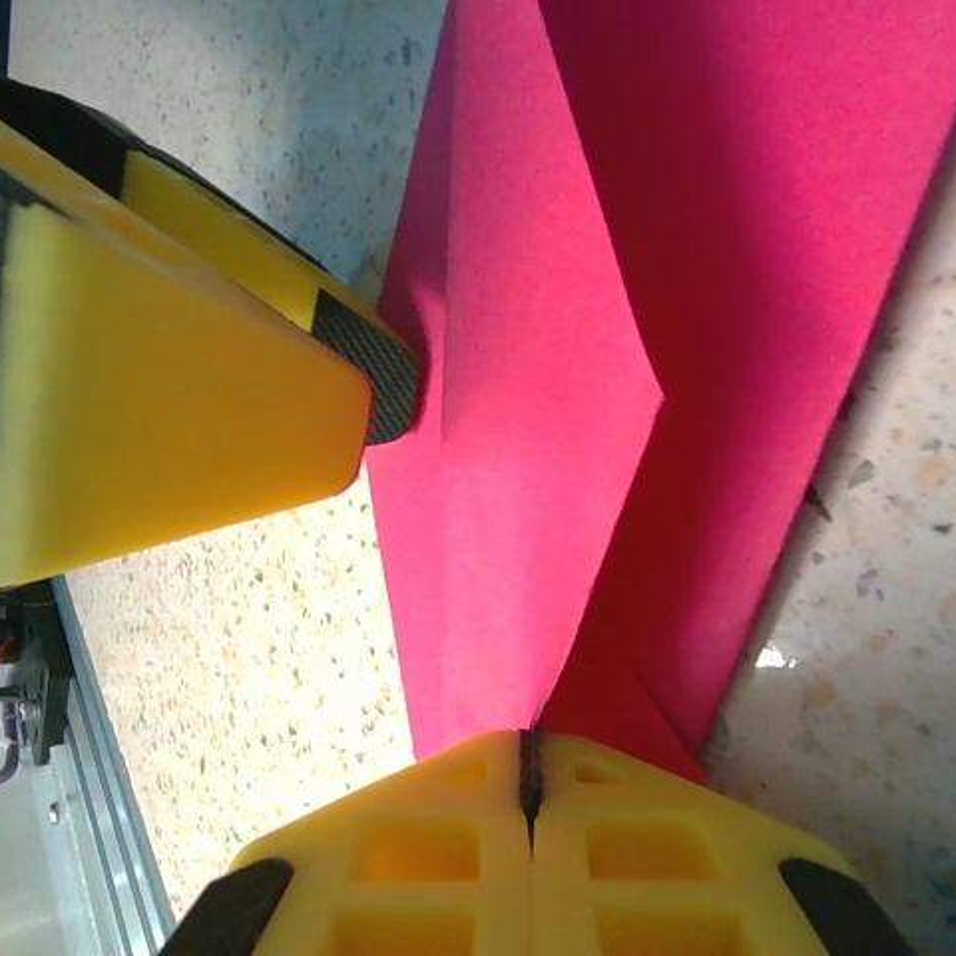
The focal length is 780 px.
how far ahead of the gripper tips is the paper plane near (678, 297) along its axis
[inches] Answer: To be level with the paper plane near (678, 297), the gripper must still advance 0.4 in.
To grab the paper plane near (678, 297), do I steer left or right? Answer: In this image, the paper plane near (678, 297) sits on the gripper's right.
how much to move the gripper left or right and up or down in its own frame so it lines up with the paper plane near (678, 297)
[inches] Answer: The alignment correction needed for the paper plane near (678, 297) in the gripper frame is 0.5 in to the right and 2.2 in up.
